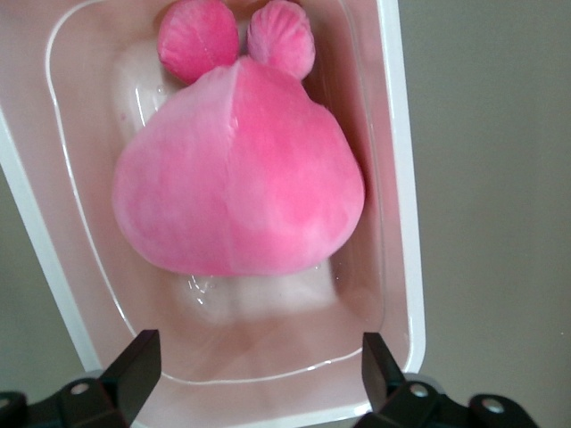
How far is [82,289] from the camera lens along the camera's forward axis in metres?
0.228

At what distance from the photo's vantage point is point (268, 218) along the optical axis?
211 millimetres

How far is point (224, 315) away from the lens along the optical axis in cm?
35.6

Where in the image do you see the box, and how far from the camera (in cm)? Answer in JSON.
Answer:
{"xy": [403, 178], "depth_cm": 21.2}

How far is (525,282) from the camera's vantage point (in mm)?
394

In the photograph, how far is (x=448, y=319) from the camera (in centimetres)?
40.2

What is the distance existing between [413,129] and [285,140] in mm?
184

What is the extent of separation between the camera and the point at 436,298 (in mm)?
393

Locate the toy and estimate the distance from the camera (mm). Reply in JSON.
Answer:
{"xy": [236, 178], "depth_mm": 205}

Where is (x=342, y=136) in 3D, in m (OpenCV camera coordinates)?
(0.039, -0.056, 0.248)

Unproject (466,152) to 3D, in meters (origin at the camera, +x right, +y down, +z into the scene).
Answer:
(0.182, -0.064, 0.350)

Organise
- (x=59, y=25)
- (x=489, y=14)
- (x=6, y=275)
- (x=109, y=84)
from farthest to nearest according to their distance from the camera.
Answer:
1. (x=6, y=275)
2. (x=489, y=14)
3. (x=109, y=84)
4. (x=59, y=25)

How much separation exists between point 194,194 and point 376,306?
0.181 meters

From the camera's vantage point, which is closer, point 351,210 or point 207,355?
point 351,210

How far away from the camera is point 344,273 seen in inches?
14.12

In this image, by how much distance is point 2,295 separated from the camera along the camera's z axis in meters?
0.368

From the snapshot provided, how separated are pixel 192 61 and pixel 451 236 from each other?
308 mm

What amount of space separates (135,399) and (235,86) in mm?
165

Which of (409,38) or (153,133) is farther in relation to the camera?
(409,38)
